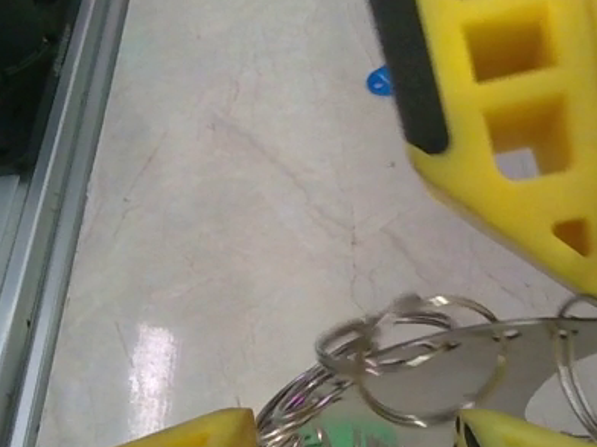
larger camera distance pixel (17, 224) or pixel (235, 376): Pixel (17, 224)
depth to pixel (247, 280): 12.1 in
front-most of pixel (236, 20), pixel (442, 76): Pixel (442, 76)
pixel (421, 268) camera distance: 11.7 in
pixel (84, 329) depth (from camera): 12.1 in
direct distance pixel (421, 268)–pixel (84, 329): 6.7 in
